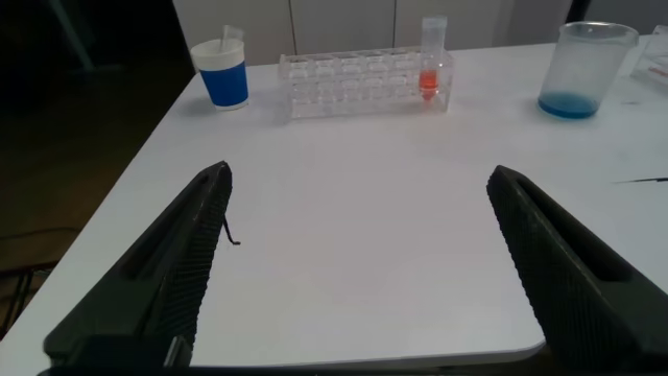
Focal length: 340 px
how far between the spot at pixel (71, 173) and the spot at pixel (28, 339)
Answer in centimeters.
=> 194.0 cm
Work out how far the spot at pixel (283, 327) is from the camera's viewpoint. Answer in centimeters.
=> 25.6 cm
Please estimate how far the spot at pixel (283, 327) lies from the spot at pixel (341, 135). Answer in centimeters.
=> 27.0 cm
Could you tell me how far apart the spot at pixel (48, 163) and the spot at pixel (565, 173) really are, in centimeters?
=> 241.5 cm
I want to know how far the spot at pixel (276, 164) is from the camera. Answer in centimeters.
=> 41.6 cm
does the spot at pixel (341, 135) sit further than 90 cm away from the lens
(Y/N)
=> N
